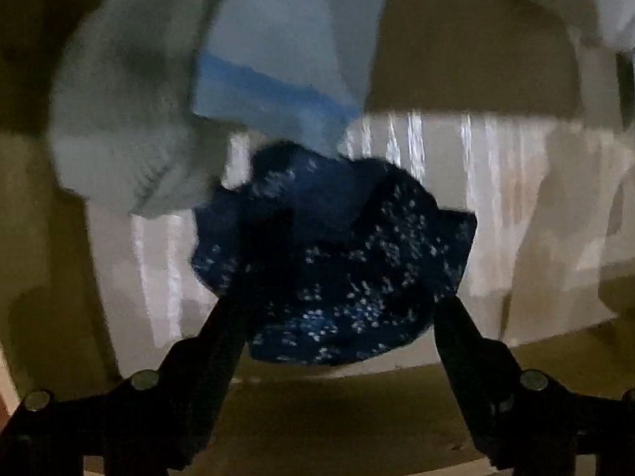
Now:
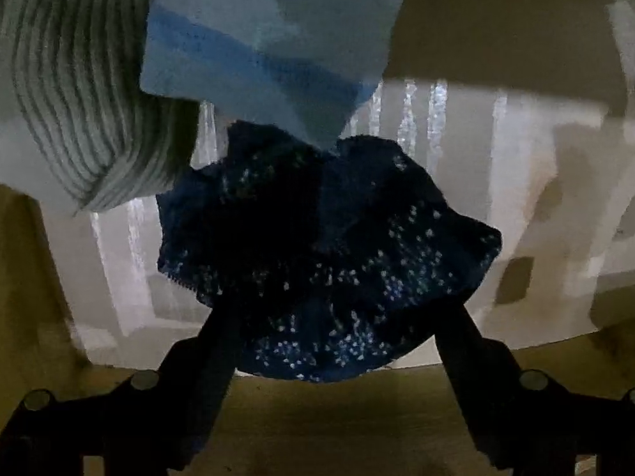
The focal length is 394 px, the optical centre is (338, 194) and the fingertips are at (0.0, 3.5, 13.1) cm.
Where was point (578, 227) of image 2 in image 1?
[554, 226]
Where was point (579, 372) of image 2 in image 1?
[580, 367]
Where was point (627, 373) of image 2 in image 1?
[630, 358]
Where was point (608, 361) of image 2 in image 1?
[609, 351]
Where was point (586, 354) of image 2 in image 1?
[586, 346]
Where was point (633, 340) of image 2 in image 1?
[631, 329]
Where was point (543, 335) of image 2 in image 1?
[542, 331]
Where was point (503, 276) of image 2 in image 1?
[494, 275]
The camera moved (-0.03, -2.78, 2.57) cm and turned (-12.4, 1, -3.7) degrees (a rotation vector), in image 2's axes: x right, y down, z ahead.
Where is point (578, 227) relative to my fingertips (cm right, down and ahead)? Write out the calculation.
Same point in image 1: (554, 226)
Lens distortion: large, but it mostly cancels out here
Without the rotation = (554, 226) rotated by (12.4, -1, 3.7) degrees = (546, 154)
Parallax in y = 154 - 227 = -73 px
Pixels from centre = 154 - 194 = -40 px
Depth = (focal length · move down - pixels from centre · move ahead) / parallax = (394 · (-2.78) - (-40) · 2.57) / (-73) = (-1095.32 - (-102.8)) / (-73) = -992.52 / (-73) = 13.6 cm
Right of the camera ≈ 9.5 cm
Down from the camera ≈ 1.3 cm
From the fingertips = (right, down, depth) - fingertips = (9.5, 1.3, 13.6) - (0.0, 3.5, 13.1) = (9.5, -2.2, 0.5) cm
Would the fingertips close on that exact spot? no
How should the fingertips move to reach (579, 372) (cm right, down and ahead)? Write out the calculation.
Same point in image 1: (580, 367)
Lens distortion: large, but it mostly cancels out here
Without the rotation = (580, 367) rotated by (12.4, -1, 3.7) degrees = (546, 285)
Parallax in y = 285 - 372 = -87 px
Pixels from centre = 285 - 194 = 91 px
Depth = (focal length · move down - pixels from centre · move ahead) / parallax = (394 · (-2.78) - 91 · 2.57) / (-87) = (-1095.32 - 233.87) / (-87) = -1329.19 / (-87) = 15.3 cm
Right of the camera ≈ 11.9 cm
Down from the camera ≈ 8.8 cm
From the fingertips = (right, down, depth) - fingertips = (11.9, 8.8, 15.3) - (0.0, 3.5, 13.1) = (11.9, 5.3, 2.2) cm
Would the fingertips close on that exact spot? no
